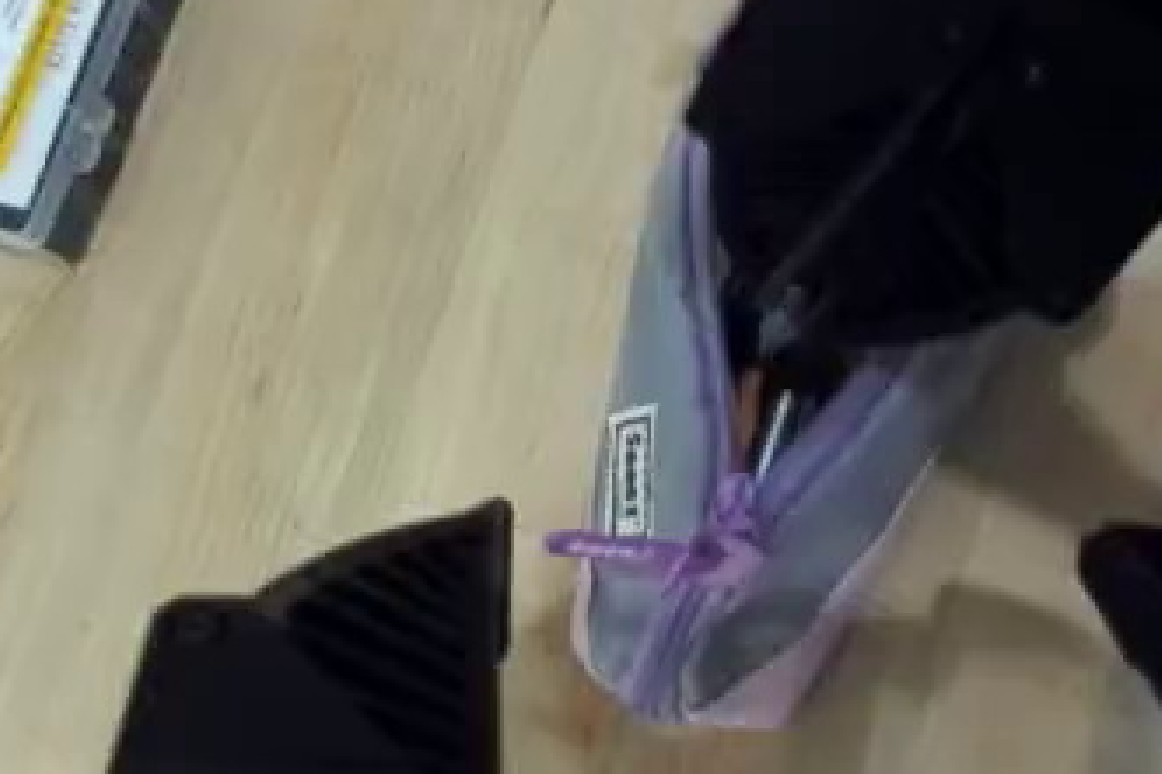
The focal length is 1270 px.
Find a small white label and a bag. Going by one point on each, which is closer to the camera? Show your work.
Small white label: pixel (635, 422), depth ≈ 35.0 cm
Bag: pixel (726, 562), depth ≈ 31.0 cm
Depths: 31.0 < 35.0
Answer: bag
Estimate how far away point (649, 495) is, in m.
0.338
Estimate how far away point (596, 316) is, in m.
0.423
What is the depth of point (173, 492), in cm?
44.2
